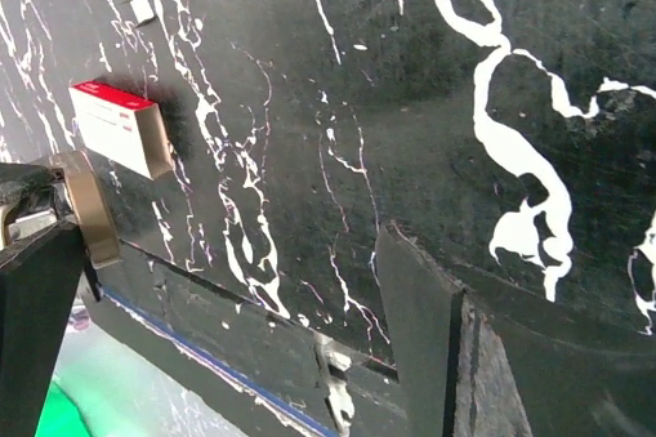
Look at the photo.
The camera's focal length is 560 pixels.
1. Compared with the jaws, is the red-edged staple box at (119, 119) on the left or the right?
Left, judging by the image.
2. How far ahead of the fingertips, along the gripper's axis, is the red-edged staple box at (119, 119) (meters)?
Looks like 0.117 m.
